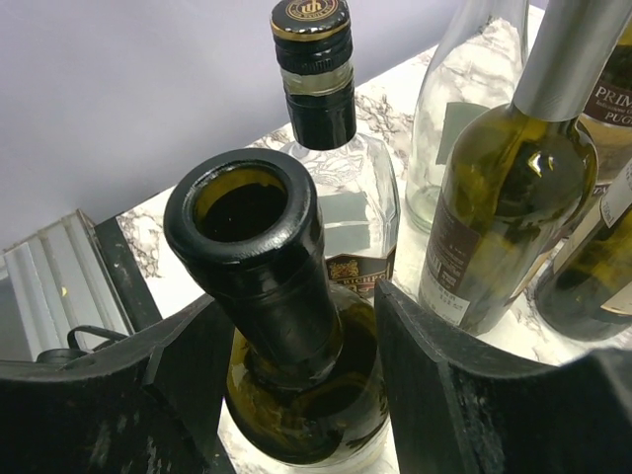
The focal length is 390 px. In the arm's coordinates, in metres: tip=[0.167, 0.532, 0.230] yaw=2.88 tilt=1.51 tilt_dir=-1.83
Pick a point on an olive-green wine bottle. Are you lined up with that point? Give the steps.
Olive-green wine bottle: at (520, 172)
Going straight down, the gripper lands at: (340, 414)
Gap right in the picture ≈ 0.101 m
Gap up in the picture ≈ 0.060 m
Picture right, in the arm's axes = (cos(yaw), sin(yaw)) = (cos(2.88), sin(2.88)) = (-0.966, 0.259)
Picture up, in the arm's axes = (-sin(yaw), cos(yaw)) = (-0.259, -0.966)
Move = gap right × picture right + gap up × picture up = 0.101 × (-0.966, 0.259) + 0.060 × (-0.259, -0.966) = (-0.113, -0.032) m
Goal = tip + move = (0.167, 0.532) + (-0.113, -0.032) = (0.054, 0.500) m
Distance to move = √((-0.113)² + (-0.032)²) = 0.117 m
Lined up (within 0.02 m)? 0.117 ≥ 0.02, so no
